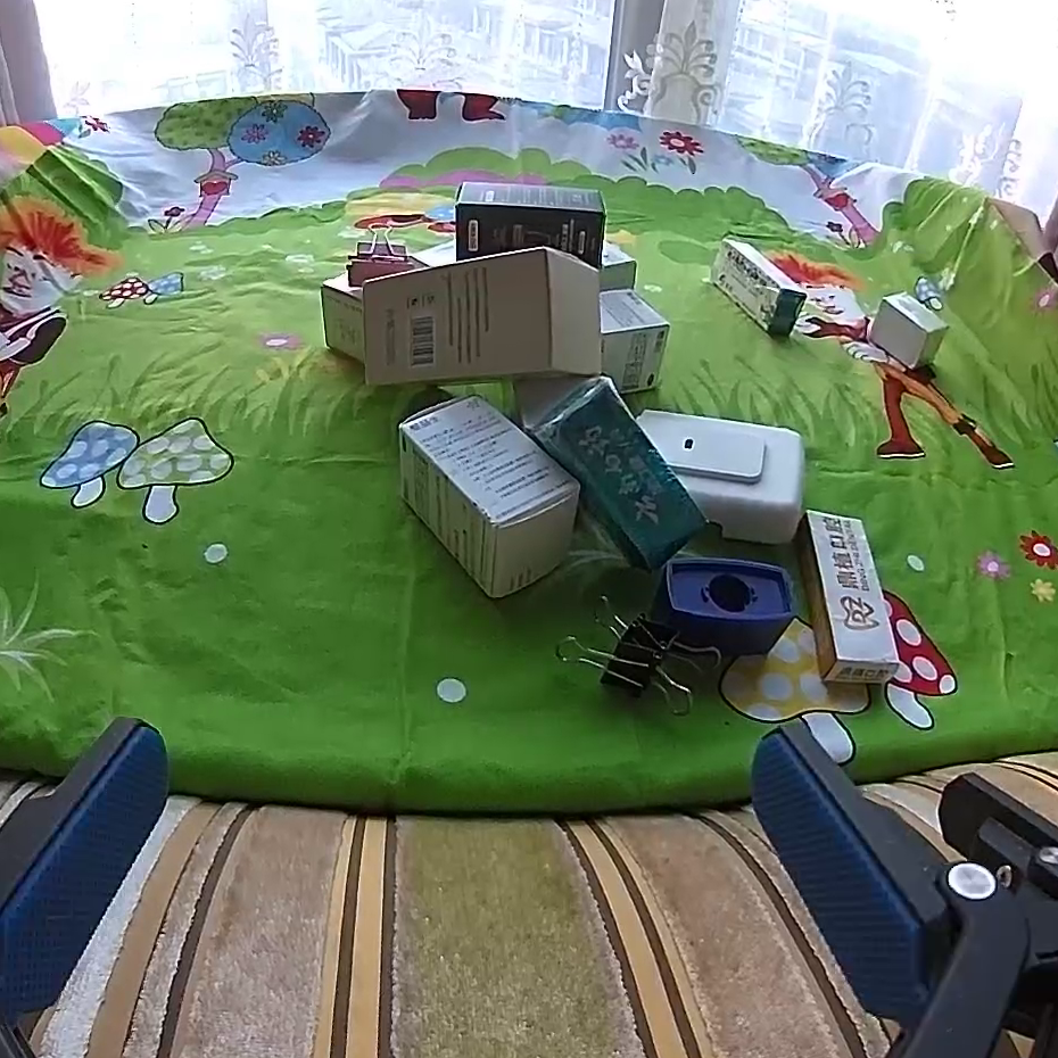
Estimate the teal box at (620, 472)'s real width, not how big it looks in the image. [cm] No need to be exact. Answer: Probably around 3 cm.
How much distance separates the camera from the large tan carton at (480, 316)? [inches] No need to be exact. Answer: Looks like 11 in.
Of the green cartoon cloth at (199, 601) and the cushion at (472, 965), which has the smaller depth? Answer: The cushion is closer.
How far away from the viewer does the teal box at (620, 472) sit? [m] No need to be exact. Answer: That's 0.25 m.
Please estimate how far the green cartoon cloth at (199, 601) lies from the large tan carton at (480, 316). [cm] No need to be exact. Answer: Around 16 cm, point to point.
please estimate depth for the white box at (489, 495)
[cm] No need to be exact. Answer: Around 25 cm.
